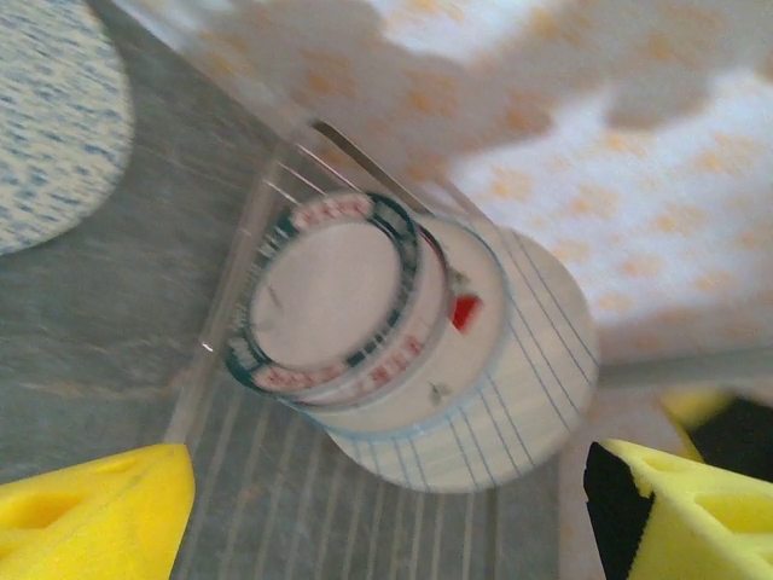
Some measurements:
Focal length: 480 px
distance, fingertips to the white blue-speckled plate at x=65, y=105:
368 mm
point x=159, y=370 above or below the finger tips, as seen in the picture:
above
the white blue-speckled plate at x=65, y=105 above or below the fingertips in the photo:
above
